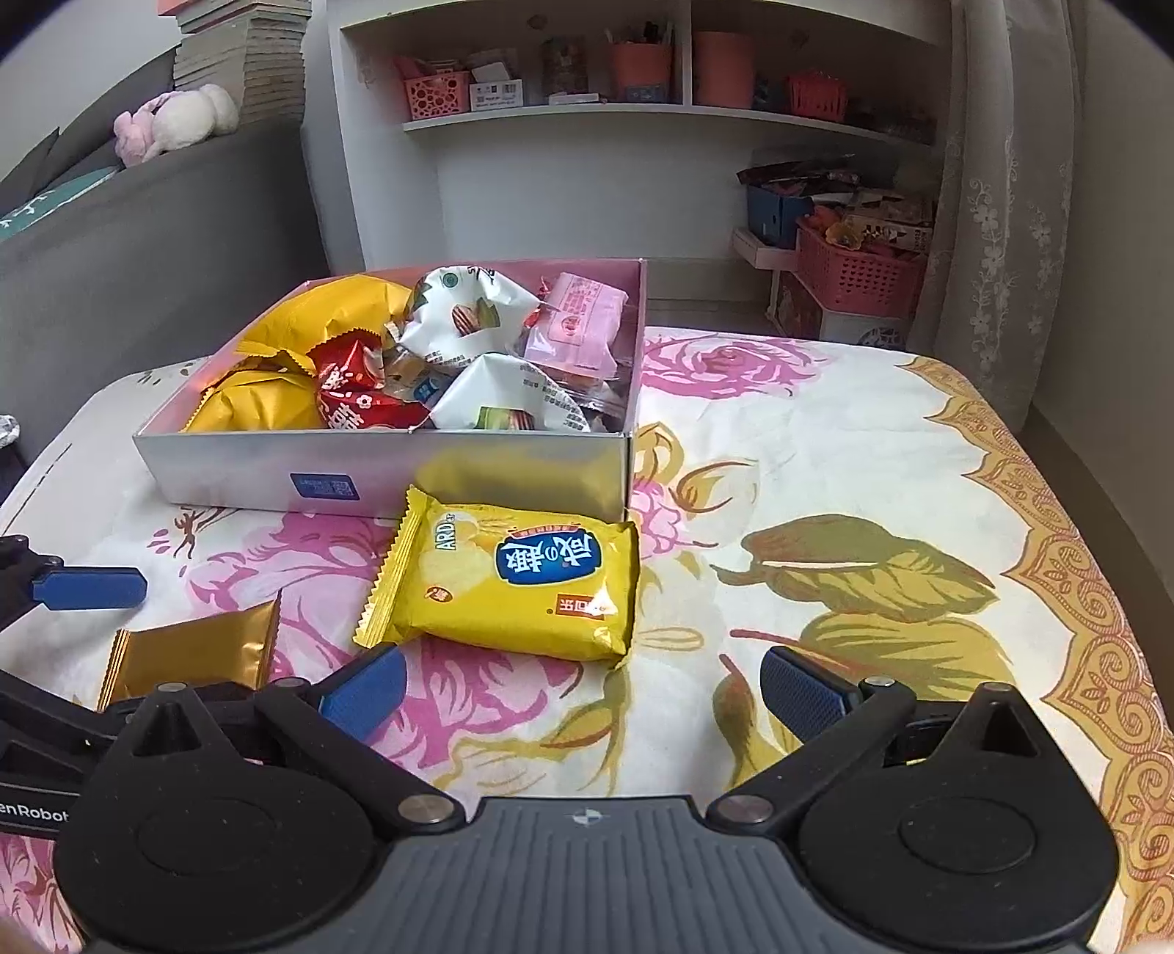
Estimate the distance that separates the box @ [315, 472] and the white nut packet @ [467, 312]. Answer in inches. 3.8 inches
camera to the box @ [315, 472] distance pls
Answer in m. 0.202 metres
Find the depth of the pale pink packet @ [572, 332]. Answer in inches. 8.8 inches
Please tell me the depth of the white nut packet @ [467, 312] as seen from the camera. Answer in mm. 228 millimetres
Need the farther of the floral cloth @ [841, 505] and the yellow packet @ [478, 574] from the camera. the floral cloth
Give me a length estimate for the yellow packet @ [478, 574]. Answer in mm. 84 millimetres
